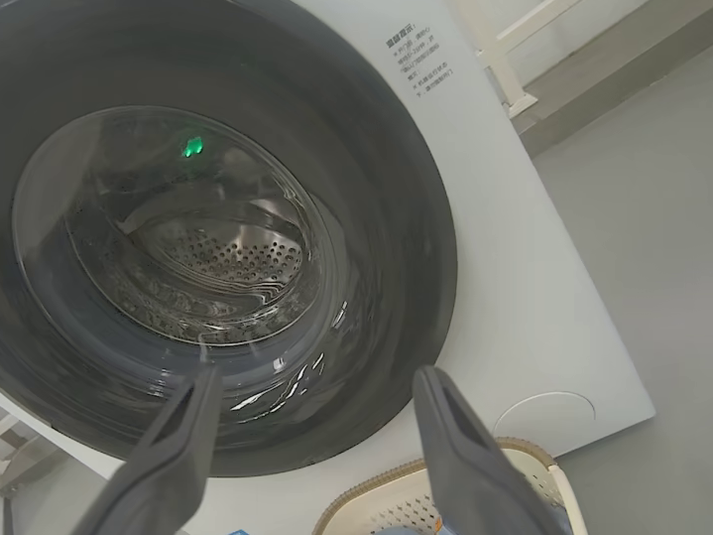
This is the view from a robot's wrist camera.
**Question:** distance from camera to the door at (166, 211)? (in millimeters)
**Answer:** 448mm

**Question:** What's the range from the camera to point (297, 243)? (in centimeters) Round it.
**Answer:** 47cm

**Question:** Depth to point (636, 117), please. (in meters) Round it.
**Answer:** 1.10m

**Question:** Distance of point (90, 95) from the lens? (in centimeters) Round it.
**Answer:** 35cm

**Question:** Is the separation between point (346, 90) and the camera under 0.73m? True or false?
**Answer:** true

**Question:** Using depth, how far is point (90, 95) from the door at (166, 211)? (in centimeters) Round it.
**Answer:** 12cm

